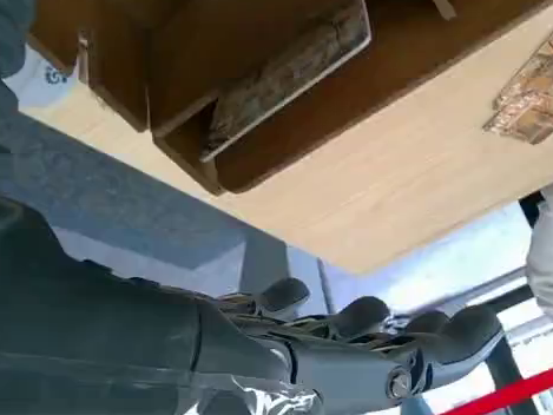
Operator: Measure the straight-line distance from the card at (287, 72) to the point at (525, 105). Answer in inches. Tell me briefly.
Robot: Taking depth into account, the card at (287, 72) and the point at (525, 105) are 14.0 in apart.
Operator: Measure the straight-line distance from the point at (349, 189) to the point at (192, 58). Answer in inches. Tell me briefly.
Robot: Taking depth into account, the point at (349, 189) and the point at (192, 58) are 12.3 in apart.
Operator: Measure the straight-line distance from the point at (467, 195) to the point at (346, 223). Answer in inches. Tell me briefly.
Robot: Taking depth into account, the point at (467, 195) and the point at (346, 223) are 5.7 in apart.
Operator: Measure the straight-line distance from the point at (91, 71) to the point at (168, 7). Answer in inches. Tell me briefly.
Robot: Taking depth into account, the point at (91, 71) and the point at (168, 7) are 1.9 in apart.
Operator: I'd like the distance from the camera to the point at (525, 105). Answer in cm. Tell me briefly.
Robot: The distance between the lens and the point at (525, 105) is 41.7 cm.
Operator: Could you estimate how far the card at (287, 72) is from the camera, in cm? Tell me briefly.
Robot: Measured from the camera, the card at (287, 72) is 13.8 cm away.
